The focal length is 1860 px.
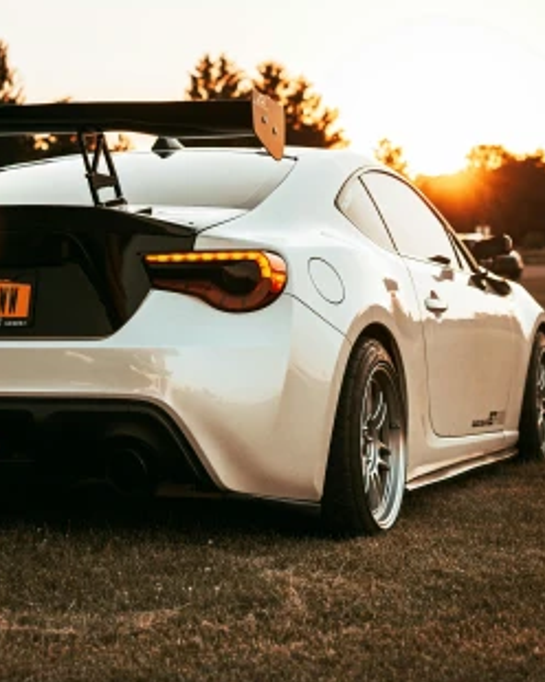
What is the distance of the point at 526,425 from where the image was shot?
31.7 feet

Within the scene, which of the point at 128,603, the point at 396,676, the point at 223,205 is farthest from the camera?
the point at 223,205

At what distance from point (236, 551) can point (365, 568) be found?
53 centimetres

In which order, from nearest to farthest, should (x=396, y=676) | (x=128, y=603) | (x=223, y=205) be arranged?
1. (x=396, y=676)
2. (x=128, y=603)
3. (x=223, y=205)

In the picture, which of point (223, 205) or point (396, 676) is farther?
point (223, 205)

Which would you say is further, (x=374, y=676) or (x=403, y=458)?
(x=403, y=458)

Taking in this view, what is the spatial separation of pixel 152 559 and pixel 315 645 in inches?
55.0

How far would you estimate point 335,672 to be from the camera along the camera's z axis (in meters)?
4.74

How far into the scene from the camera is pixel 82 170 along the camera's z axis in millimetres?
7281

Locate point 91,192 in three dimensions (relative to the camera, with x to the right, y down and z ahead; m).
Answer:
(-0.64, -0.52, 6.53)

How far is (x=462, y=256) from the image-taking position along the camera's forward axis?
8.96m

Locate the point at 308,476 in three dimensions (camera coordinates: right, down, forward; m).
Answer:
(0.12, 0.47, 6.51)

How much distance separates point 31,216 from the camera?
21.2ft

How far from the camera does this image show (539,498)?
27.0ft

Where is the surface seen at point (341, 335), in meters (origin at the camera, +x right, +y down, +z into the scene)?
(0.25, -0.02, 6.64)

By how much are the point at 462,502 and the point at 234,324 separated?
219 cm

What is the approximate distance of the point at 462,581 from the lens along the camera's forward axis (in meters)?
6.02

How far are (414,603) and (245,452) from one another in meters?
0.92

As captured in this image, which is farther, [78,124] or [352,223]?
[352,223]

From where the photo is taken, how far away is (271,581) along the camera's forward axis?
5.97 m

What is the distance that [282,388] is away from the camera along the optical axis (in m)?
6.31

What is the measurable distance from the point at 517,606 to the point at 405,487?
1787 millimetres

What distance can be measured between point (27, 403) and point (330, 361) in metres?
1.07
